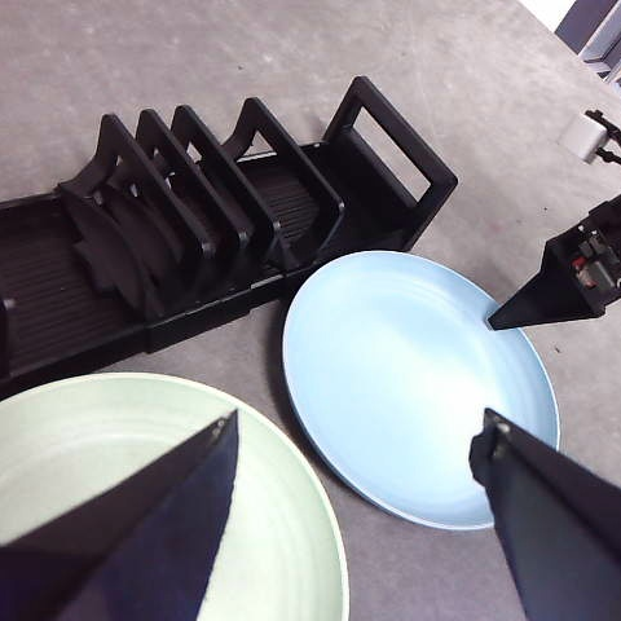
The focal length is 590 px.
**Question:** Suppose a robot drags the green plate at (x=79, y=446) a little to the left. Relative to the image, is that away from the centre or toward the centre?
**Answer:** away from the centre

**Question:** If the wrist turned the camera toward the green plate at (x=79, y=446), would it be turning right or left?
**Answer:** left

**Question:** Should someone behind the camera, looking the same way, grab the black plate rack at (x=132, y=245) with their right or left hand to avoid reaching across their body?
**Answer:** left

